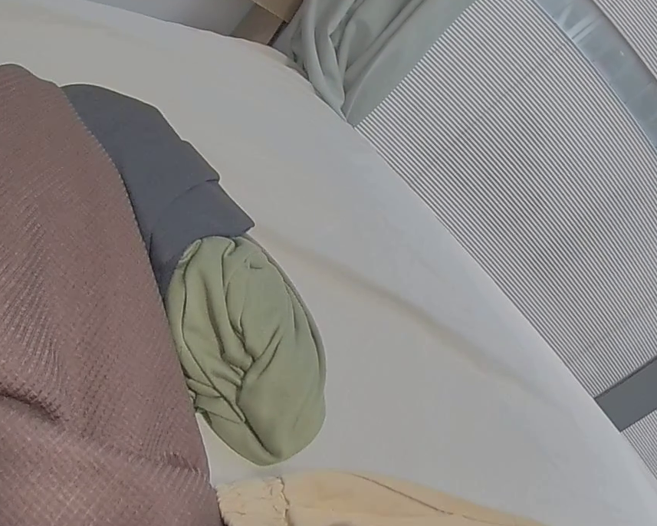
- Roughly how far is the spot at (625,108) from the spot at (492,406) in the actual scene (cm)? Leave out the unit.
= 102.4
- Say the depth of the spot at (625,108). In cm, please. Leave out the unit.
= 92.7
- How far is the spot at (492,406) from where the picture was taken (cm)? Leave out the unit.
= 41.9
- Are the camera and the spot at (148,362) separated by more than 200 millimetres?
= No.
